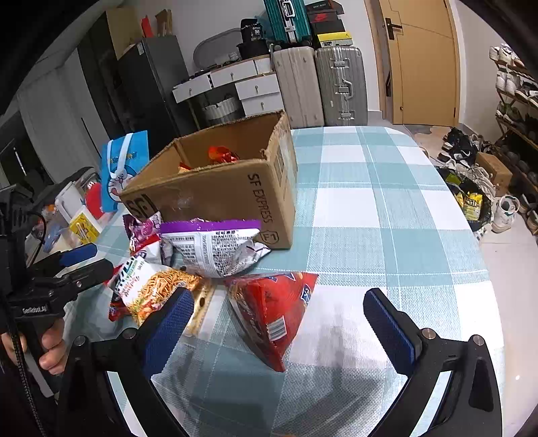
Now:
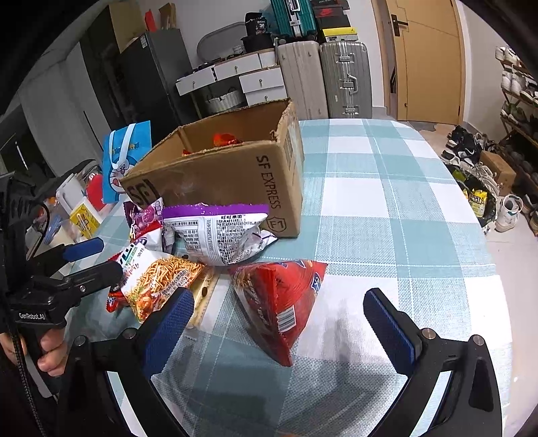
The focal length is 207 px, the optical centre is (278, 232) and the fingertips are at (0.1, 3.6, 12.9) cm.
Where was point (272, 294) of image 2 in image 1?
[262, 307]
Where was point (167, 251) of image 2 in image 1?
[166, 263]
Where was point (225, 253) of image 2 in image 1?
[220, 267]
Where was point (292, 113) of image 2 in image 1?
[284, 126]
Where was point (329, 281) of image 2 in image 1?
[320, 291]
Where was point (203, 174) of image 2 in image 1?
[199, 191]
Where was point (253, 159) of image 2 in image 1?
[245, 177]
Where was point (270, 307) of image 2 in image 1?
[260, 319]
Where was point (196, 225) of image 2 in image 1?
[193, 241]
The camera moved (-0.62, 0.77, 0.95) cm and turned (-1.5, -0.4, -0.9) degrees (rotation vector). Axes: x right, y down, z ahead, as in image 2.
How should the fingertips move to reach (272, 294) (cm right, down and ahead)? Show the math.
Same point in image 1: (262, 307)
Lens distortion: small
Without the rotation = (262, 307) rotated by (1.5, 0.4, 0.9) degrees = (262, 301)
Parallax in x = 262 - 272 = -10 px
Pixels from centre = 262 - 278 = -16 px
Depth = (focal length × move right - pixels from centre × move ahead) / parallax = (207 × (-0.62) - (-16) × 0.95) / (-10) = (-128.34 - (-15.2)) / (-10) = -113.14 / (-10) = 11.3 cm
Right of the camera = (x - centre x) × depth / focal length = (272 - 278) × 11.3 / 207 = -0.3 cm
Down from the camera = (y - centre y) × depth / focal length = (294 - 232) × 11.3 / 207 = 3.4 cm
From the fingertips = (right, down, depth) - fingertips = (-0.3, 3.4, 11.3) - (0.1, 3.6, 12.9) = (-0.4, -0.2, -1.6) cm
Between the fingers? yes
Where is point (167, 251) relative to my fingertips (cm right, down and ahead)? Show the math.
Same point in image 1: (166, 263)
Lens distortion: too large to triangulate
Estimated depth ≈ 23.3 cm
Right of the camera ≈ -14.0 cm
Down from the camera ≈ 2.4 cm
From the fingertips = (right, down, depth) - fingertips = (-14.0, 2.4, 23.3) - (0.1, 3.6, 12.9) = (-14.1, -1.2, 10.4) cm
Between the fingers? no
